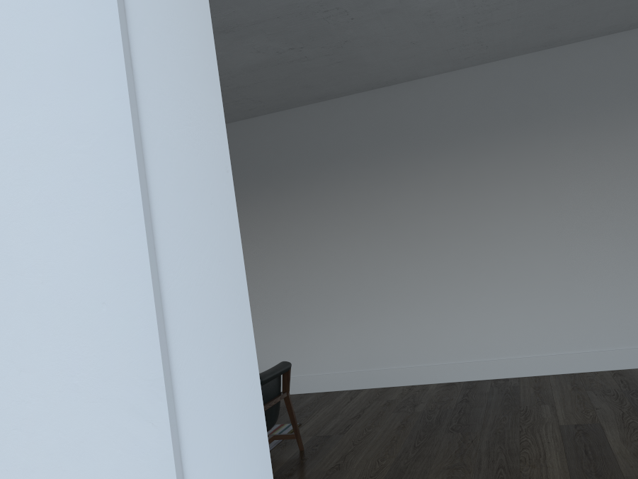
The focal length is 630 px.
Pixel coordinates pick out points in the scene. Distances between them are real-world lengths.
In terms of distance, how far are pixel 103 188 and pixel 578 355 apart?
5.81 metres

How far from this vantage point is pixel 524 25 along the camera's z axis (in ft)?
18.2

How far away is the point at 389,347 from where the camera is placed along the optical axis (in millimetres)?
6833

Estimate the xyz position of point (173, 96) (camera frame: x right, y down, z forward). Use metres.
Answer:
(-0.27, -0.27, 1.17)

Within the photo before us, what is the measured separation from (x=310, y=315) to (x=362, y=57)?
2.92 metres

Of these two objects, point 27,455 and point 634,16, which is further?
point 634,16

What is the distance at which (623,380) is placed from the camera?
5695 millimetres

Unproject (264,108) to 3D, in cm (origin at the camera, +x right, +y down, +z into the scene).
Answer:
(-61, -147, 701)

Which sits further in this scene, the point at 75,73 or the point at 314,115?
the point at 314,115

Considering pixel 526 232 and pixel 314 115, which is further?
pixel 314 115

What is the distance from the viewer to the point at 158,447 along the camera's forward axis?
1.42m

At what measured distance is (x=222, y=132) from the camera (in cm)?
135

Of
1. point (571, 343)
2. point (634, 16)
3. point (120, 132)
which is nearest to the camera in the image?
point (120, 132)

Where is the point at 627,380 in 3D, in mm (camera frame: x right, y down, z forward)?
(2731, 1252, 5676)

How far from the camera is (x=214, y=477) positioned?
111cm

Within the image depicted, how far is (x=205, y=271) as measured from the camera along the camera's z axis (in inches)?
46.7

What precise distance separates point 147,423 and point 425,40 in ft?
15.8

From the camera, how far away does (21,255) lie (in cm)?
154

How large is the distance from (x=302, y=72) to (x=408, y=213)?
1.91 m

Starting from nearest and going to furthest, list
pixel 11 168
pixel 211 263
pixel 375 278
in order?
pixel 211 263, pixel 11 168, pixel 375 278

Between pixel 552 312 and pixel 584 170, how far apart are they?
1.43 metres

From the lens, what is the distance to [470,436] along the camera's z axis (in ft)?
15.3

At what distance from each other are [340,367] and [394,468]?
283 cm
